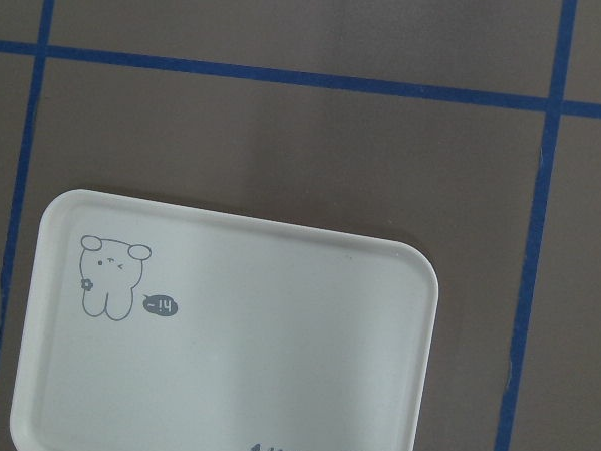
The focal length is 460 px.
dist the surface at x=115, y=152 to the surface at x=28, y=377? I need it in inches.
~7.7in
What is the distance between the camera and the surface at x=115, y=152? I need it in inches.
~14.6in
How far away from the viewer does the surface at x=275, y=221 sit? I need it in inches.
~13.8in
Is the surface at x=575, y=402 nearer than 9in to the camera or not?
No
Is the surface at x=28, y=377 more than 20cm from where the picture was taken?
Yes
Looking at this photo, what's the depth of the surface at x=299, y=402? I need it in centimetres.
~34.9cm
